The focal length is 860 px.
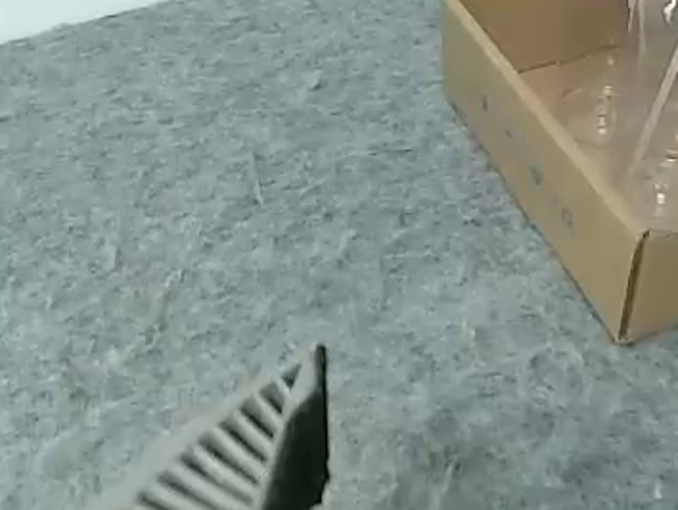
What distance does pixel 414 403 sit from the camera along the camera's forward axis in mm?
248

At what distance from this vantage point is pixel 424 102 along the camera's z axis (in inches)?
13.27

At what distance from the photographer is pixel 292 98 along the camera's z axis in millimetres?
345

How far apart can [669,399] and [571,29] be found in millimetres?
170

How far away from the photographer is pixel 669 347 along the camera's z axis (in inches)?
9.77

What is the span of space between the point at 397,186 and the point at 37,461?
0.143m

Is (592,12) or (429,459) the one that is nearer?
(429,459)

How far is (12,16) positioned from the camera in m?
0.437

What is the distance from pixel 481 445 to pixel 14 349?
0.154m

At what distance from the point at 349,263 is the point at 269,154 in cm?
6.4

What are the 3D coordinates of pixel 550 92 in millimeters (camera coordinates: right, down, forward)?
(84, -65, 338)

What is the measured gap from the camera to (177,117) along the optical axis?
34.8 centimetres

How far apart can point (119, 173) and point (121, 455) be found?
0.116m

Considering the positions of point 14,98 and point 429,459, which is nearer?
point 429,459

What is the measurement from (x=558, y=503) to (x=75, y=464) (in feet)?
0.451

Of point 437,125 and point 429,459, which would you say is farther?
point 437,125

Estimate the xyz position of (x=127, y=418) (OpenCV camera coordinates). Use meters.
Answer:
(-0.063, 0.049, 0.268)

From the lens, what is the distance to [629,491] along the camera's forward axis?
0.734 ft

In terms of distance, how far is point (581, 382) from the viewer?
24.6 centimetres

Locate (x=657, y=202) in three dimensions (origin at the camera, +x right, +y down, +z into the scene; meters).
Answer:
(0.111, -0.018, 0.292)

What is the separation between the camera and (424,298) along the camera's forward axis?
27.2 cm
